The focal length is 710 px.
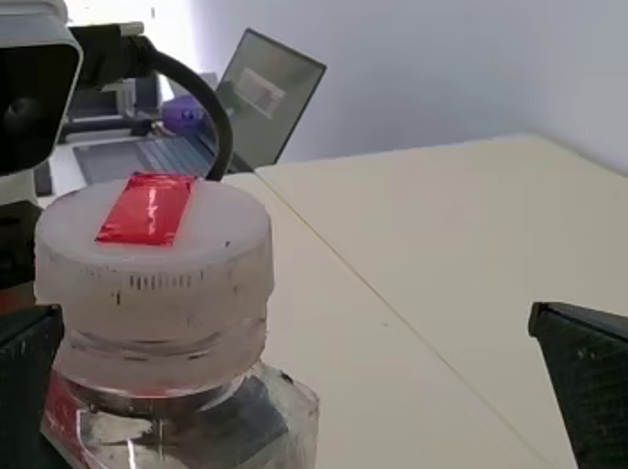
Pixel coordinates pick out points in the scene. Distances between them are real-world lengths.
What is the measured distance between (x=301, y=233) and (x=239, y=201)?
1.555 ft

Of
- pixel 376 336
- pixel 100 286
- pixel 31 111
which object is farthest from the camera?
pixel 376 336

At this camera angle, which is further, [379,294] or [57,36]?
[379,294]

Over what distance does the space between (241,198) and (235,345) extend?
29 mm

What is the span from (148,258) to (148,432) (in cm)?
3.1

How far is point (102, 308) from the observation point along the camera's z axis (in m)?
0.102

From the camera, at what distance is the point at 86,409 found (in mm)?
114

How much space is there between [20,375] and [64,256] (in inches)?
1.09

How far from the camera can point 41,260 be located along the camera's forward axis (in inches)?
4.39

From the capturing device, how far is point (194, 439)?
0.369 ft

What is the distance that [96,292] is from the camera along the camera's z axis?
0.333ft

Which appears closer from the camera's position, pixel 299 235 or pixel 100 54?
pixel 100 54

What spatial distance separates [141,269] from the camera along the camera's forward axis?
0.099 meters

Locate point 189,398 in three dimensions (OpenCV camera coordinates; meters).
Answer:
(-0.022, 0.029, 0.119)

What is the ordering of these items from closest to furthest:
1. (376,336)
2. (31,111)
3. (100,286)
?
(100,286) → (31,111) → (376,336)

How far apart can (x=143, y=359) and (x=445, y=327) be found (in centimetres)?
40.3

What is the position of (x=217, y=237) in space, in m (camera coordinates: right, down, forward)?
(-0.015, 0.001, 0.109)

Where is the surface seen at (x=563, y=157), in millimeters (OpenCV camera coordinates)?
(267, -83, 796)

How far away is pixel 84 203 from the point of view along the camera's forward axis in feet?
0.420

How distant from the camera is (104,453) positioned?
0.109 meters

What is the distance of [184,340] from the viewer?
0.342 feet

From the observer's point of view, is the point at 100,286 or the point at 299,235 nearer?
the point at 100,286

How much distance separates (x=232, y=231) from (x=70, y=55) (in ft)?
0.196
